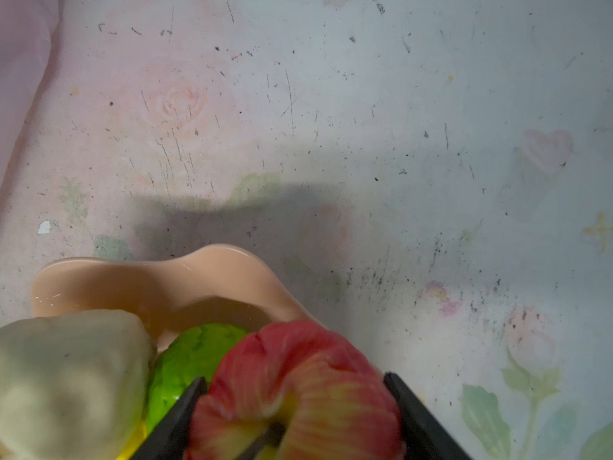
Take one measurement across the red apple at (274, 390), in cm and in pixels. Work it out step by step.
True span ≈ 5.2 cm
Endpoints: (209, 390), (387, 390)
Span in pixels = 387 - 209 = 178 px
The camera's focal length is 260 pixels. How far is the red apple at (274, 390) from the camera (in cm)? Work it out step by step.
Distance from the camera = focal length × true span / span in pixels = 260 × 5.2 / 178 = 7.6 cm
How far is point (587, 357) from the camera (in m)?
0.184
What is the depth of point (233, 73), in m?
0.208
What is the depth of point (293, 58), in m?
0.207
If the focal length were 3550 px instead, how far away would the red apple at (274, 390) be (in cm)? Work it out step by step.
Distance from the camera = focal length × true span / span in pixels = 3550 × 5.2 / 178 = 103.7 cm
